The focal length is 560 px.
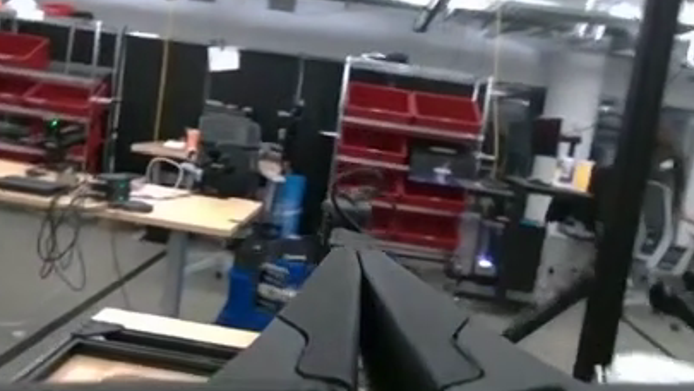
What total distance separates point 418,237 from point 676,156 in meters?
2.178

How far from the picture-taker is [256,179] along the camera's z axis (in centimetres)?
305.2

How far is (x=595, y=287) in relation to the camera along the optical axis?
765 mm

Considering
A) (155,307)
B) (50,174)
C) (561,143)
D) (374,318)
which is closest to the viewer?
(374,318)

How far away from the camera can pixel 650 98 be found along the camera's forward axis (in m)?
0.725

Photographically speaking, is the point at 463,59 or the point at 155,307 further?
the point at 463,59

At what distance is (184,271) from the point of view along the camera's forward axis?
2.431 meters

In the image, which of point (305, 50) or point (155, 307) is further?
point (305, 50)

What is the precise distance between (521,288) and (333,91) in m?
2.159

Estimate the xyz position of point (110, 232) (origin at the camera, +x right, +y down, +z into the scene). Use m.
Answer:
(-1.917, 0.298, 4.377)

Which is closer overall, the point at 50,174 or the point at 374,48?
the point at 50,174

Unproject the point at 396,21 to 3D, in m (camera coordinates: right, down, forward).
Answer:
(0.435, -1.545, 4.926)

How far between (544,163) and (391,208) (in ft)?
3.928

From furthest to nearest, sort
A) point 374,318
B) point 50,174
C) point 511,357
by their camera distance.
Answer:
point 50,174, point 374,318, point 511,357

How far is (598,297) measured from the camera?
0.766m

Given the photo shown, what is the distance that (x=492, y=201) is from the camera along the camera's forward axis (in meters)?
4.298

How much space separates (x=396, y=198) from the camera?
4.487 m

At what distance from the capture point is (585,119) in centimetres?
474.7

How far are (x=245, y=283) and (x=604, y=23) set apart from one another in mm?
3783

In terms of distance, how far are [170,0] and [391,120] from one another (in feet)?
7.500

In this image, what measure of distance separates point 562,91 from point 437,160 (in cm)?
129.6

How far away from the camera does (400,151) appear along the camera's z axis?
4482mm

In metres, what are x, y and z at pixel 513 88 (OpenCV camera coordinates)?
(1.401, -0.911, 4.786)
